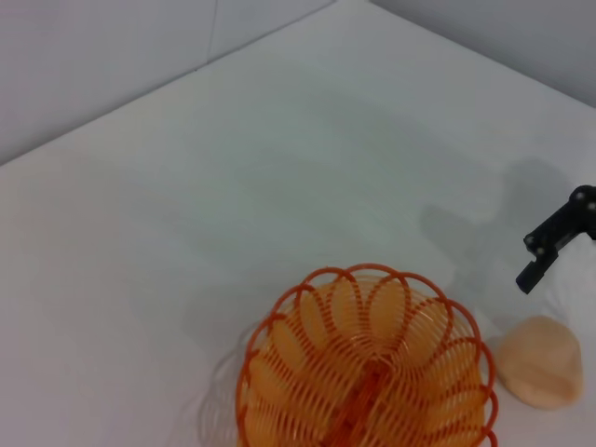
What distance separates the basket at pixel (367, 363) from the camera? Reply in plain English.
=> The camera sees the basket at pixel (367, 363) at a depth of 35.8 cm.
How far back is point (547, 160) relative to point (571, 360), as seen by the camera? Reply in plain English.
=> With point (571, 360) set to zero depth, point (547, 160) sits at 24.5 cm.
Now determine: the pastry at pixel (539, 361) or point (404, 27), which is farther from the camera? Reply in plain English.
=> Between the pastry at pixel (539, 361) and point (404, 27), the one lying at greater depth is point (404, 27).
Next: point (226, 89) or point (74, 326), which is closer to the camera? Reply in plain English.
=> Comparing point (226, 89) and point (74, 326), the smaller distance from the camera belongs to point (74, 326).
